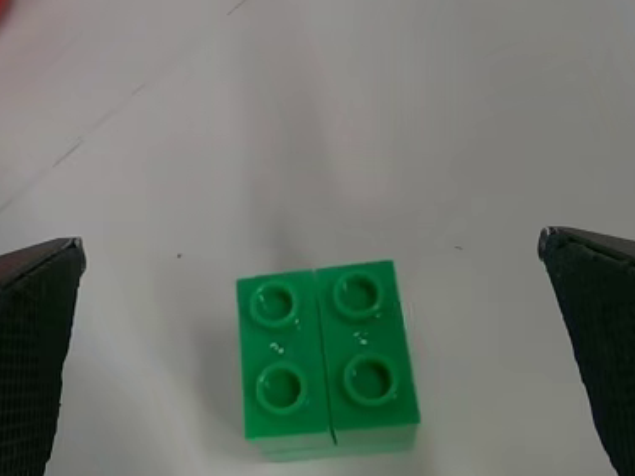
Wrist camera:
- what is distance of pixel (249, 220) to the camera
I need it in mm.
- 183 millimetres
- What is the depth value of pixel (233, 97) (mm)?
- 201 millimetres
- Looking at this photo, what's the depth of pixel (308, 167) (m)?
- 0.188 metres
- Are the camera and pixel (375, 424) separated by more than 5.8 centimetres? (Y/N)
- Y
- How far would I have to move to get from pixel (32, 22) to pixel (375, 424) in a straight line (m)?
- 0.184 metres
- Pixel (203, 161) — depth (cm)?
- 19.3 centimetres
